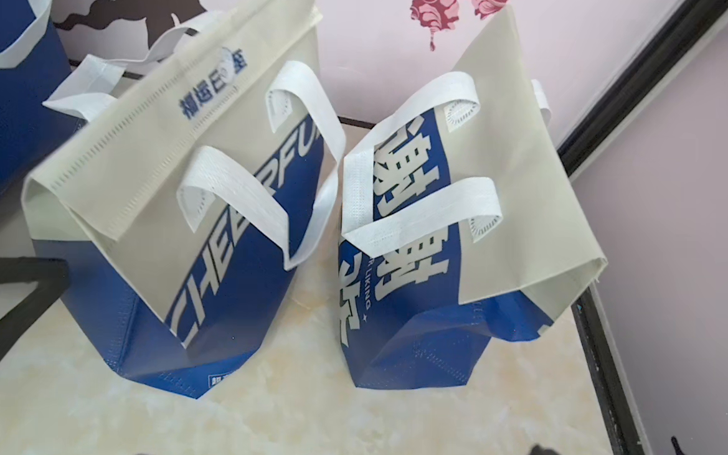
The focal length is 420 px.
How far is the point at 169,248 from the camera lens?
0.19 metres

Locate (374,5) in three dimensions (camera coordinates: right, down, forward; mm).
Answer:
(11, -251, 517)

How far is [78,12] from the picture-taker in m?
0.51

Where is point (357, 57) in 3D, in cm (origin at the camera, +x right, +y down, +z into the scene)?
(-1.1, -21.2, 56.7)

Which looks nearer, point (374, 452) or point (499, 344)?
point (374, 452)

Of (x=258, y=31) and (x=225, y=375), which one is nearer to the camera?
(x=258, y=31)

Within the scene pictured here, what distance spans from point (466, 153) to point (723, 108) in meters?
0.37

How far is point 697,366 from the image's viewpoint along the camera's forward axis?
0.46 metres

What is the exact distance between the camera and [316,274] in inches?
17.83

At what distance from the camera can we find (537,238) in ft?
0.77

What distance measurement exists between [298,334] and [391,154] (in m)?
0.19

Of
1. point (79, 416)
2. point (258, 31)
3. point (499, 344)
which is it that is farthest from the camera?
point (499, 344)

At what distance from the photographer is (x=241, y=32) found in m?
0.22

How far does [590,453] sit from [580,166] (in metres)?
0.40

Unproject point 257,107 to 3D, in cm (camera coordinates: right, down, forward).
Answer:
(-6.2, -6.4, 23.9)

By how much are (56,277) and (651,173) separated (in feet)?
2.07

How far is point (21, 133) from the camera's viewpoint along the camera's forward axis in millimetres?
363

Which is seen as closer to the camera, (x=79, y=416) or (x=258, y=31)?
(x=258, y=31)

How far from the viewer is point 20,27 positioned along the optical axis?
33.6cm

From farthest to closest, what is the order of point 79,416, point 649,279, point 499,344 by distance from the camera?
1. point 649,279
2. point 499,344
3. point 79,416

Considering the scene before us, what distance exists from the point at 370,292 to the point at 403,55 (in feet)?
1.16

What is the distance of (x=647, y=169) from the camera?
559 mm

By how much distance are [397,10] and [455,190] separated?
1.102ft
